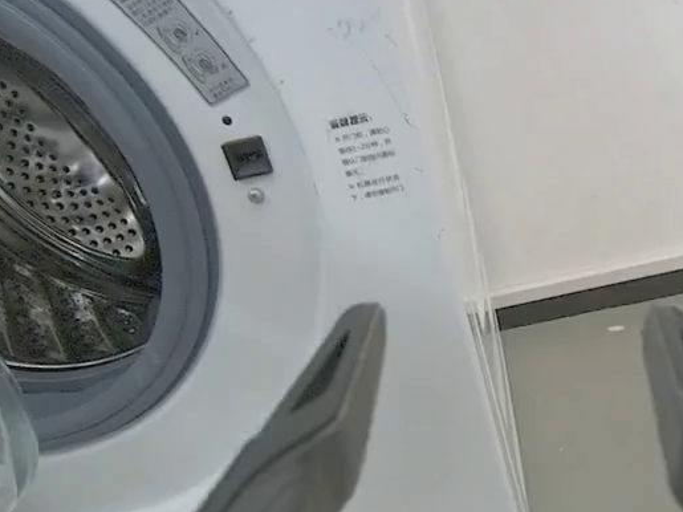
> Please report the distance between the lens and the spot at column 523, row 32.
around 78.5cm
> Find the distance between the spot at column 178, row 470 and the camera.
around 50.2cm
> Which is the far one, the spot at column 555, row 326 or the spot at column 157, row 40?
the spot at column 555, row 326
